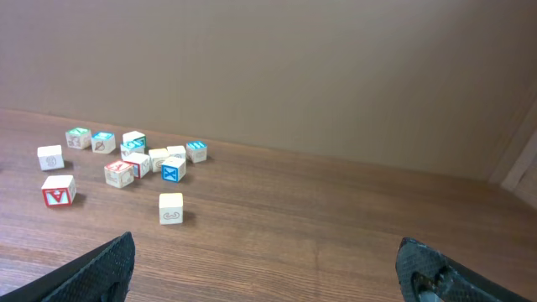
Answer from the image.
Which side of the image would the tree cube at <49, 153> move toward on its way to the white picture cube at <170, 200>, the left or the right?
Right
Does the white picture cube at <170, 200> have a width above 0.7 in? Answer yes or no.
Yes
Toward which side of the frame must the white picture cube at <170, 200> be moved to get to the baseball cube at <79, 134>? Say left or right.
Left
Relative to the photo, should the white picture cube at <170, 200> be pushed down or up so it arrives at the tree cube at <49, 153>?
Up
